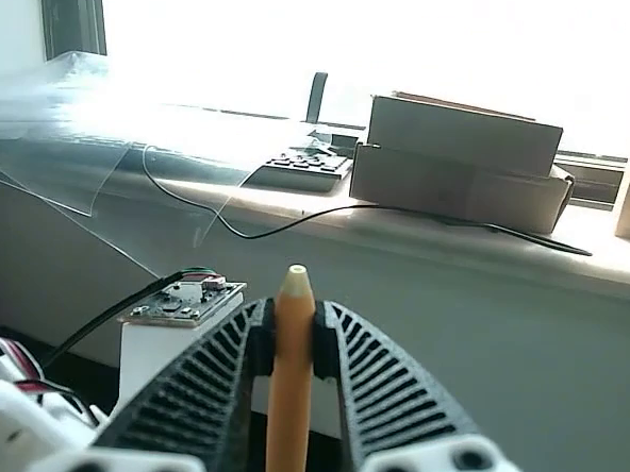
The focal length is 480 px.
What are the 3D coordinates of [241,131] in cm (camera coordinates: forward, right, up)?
(61.7, -9.5, 13.4)

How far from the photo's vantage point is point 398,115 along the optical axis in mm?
404

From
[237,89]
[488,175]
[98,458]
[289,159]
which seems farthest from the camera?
[237,89]

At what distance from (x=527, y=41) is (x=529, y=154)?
10.94 inches

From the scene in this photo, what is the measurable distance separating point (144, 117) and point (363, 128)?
28.9 centimetres

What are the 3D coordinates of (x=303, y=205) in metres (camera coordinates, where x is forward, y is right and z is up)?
(0.448, -0.010, 0.028)

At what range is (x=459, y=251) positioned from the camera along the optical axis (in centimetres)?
40.2

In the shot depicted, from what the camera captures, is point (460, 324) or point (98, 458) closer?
point (98, 458)

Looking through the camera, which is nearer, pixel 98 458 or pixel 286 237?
pixel 98 458

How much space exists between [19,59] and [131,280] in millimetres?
354

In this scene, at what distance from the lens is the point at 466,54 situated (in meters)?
0.61

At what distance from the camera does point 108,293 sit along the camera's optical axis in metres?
0.57

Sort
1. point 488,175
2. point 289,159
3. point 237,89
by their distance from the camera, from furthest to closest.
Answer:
point 237,89 > point 289,159 > point 488,175

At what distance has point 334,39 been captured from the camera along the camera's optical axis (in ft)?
2.15

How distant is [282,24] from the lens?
26.28 inches

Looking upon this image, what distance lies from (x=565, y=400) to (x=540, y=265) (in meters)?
0.14

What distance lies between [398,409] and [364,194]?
36.2cm

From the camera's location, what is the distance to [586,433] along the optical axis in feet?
1.41

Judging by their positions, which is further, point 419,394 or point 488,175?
point 488,175

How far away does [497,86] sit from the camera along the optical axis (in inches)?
24.22

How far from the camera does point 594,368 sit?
40.6 cm

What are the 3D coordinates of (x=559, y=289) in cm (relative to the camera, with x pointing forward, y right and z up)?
(38.9, 19.5, -4.3)

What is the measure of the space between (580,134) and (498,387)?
349 mm
